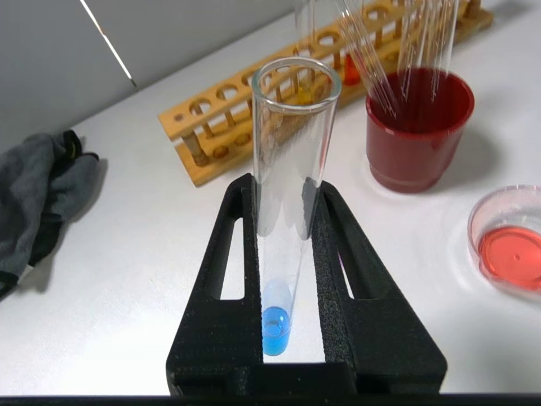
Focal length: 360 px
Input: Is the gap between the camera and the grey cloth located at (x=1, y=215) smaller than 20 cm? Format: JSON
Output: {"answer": false}
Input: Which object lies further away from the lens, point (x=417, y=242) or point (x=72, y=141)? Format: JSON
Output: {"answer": "point (x=72, y=141)"}
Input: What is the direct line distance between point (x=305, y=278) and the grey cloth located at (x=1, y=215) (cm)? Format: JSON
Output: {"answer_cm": 32.3}
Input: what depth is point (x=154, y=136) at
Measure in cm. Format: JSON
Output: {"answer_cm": 47.1}
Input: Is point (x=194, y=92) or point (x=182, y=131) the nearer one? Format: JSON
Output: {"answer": "point (x=182, y=131)"}
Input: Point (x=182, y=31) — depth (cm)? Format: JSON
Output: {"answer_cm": 50.2}
